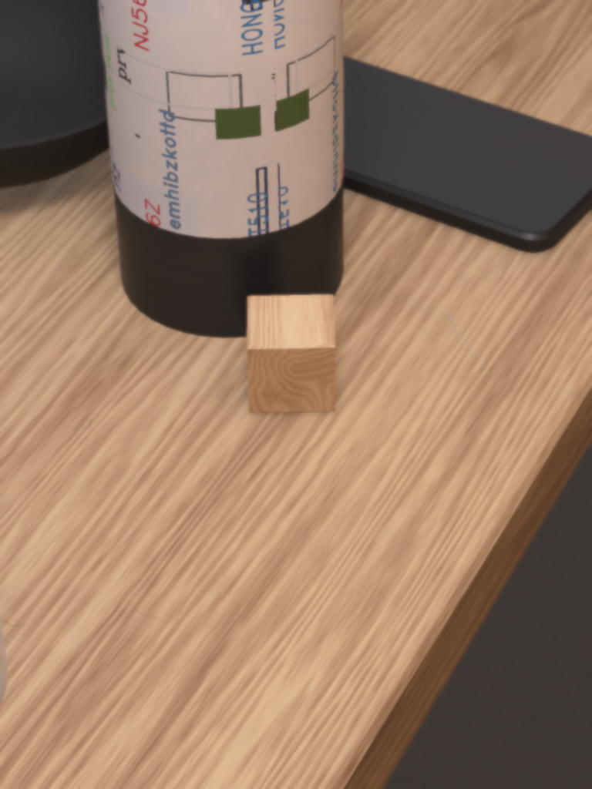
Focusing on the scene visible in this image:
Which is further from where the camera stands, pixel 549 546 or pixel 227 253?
pixel 549 546

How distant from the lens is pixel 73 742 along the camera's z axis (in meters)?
0.611

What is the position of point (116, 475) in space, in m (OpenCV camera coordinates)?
(-0.055, 0.025, 0.696)

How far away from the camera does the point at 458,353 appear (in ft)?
2.429

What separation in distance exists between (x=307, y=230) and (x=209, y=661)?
0.164 meters

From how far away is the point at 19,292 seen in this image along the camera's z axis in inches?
30.33

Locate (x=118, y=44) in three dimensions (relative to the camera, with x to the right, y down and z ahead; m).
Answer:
(-0.054, -0.107, 0.697)

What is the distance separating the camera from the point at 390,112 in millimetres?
840

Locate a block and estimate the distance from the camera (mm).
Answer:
[290, 354], 702 mm

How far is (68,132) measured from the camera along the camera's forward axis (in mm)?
777

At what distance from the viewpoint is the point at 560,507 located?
201.1 cm

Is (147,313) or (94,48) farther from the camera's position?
(94,48)

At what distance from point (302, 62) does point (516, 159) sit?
143 millimetres

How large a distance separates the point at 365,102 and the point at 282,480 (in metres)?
0.205

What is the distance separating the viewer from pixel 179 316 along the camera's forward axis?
2.453 ft

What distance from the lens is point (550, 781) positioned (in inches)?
69.47

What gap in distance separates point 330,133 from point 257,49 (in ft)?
0.166

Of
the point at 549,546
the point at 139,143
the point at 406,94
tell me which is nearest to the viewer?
the point at 139,143
